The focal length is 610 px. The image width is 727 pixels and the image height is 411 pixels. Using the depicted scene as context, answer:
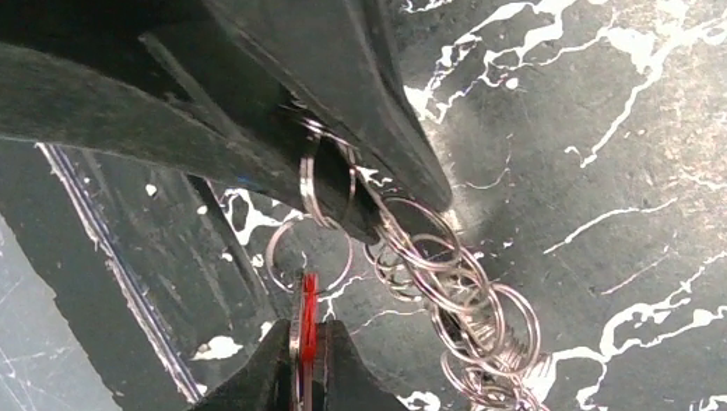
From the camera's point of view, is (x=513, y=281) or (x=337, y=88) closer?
(x=337, y=88)

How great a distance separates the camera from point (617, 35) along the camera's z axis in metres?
0.235

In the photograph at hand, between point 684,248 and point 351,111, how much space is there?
0.187 m

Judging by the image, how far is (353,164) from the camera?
15.1 centimetres

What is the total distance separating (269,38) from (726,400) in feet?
0.833

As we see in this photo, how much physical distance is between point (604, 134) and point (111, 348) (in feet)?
0.909

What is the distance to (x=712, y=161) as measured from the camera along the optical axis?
0.773 feet

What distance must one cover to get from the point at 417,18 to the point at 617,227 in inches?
4.59

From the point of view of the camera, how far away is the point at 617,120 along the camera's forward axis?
24.1 centimetres

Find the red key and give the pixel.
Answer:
[306,299]

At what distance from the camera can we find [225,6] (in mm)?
88

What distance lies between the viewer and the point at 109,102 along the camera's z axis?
0.094 metres

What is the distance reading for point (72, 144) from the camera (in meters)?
0.098

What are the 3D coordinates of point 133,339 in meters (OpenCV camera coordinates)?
(-0.129, 0.075, 0.328)

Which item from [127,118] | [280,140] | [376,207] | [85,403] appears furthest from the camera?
[85,403]

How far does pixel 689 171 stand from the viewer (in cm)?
23.8

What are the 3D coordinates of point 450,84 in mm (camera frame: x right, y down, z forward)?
(35, -49, 254)

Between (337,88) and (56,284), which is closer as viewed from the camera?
(337,88)
